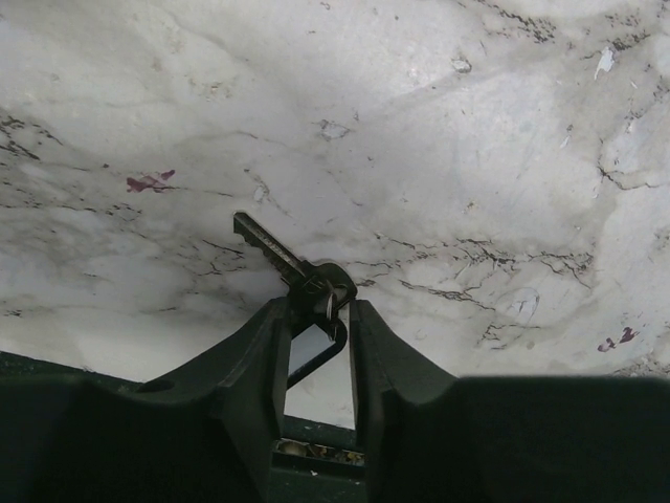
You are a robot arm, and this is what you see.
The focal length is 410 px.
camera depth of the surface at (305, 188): 0.134 m
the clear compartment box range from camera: no clear compartment box in view
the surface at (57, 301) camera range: 0.134 m
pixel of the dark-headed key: (275, 249)
